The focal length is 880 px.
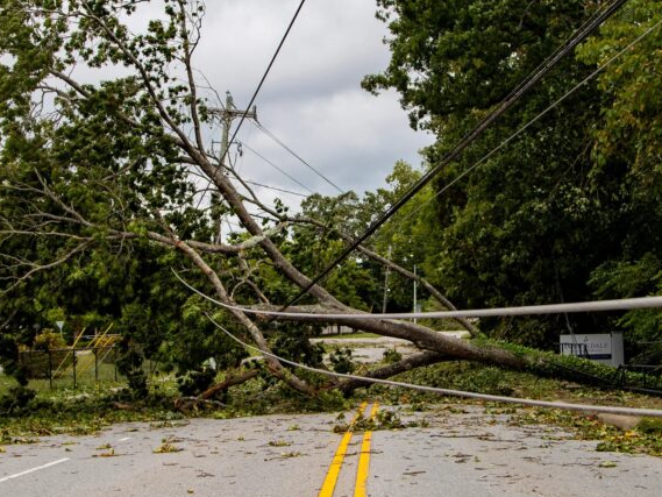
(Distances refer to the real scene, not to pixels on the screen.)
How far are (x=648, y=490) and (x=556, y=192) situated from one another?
1956 centimetres

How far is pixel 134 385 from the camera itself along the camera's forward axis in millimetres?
19728

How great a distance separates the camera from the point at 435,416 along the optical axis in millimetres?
16693

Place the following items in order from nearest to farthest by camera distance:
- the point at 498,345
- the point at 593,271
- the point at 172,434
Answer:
the point at 172,434 < the point at 498,345 < the point at 593,271

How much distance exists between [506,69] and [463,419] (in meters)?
12.3

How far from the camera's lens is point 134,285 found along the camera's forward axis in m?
18.2

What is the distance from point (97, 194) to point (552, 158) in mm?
14058

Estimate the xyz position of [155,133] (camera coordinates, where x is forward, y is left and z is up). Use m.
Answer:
(19.52, 3.95, 2.59)

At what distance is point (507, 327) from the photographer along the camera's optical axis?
109ft

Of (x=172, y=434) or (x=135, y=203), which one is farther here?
(x=135, y=203)

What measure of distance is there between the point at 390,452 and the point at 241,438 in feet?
9.47

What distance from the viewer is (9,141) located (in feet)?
56.9

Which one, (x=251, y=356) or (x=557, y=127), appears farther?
(x=557, y=127)

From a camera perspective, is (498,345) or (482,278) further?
(482,278)

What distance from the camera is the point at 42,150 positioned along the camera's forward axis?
59.6 feet

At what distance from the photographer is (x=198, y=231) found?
20.2m

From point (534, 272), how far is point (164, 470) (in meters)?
23.1

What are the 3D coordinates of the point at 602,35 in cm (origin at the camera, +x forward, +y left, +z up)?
(1882, -572, 451)

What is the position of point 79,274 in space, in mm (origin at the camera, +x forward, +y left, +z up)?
(17053, 4940, -504)

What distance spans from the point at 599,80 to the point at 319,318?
9289 millimetres

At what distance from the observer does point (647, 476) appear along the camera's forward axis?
29.8 ft

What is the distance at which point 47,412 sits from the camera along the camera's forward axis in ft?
61.5

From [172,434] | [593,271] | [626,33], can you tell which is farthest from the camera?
[593,271]
